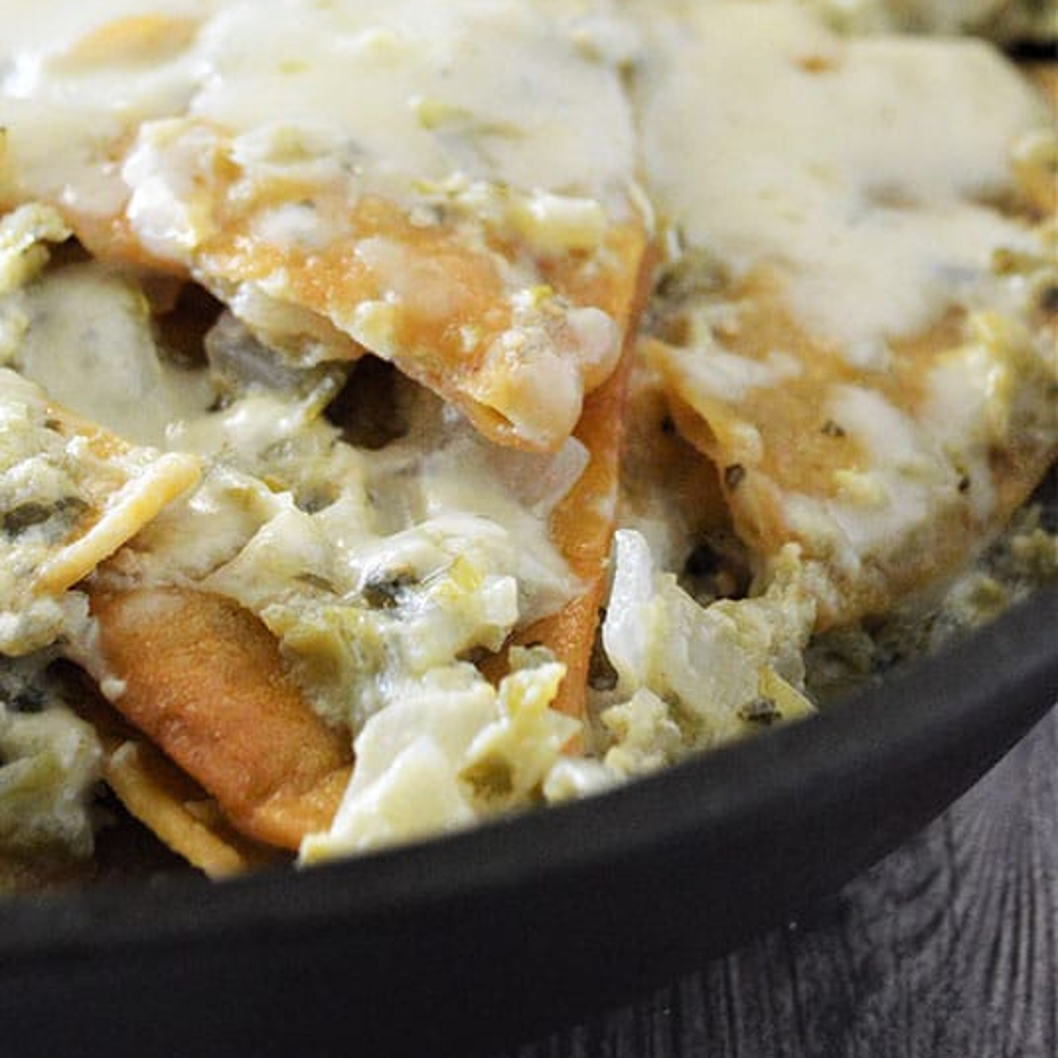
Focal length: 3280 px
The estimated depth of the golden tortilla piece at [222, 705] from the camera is 35.1 centimeters.
